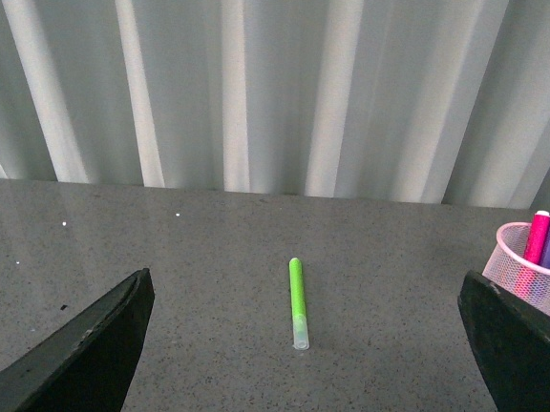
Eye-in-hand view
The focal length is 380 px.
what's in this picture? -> A green marker-like stick lies on a dark grey speckled surface between two black gripper fingers, with a mesh holder of pens at the right edge and a pale curtain behind.
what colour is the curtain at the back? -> The curtain is a pale grey-white.
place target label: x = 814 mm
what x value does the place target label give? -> 814 mm
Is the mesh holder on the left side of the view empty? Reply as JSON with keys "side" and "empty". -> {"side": "right", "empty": false}
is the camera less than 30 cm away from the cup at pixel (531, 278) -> No
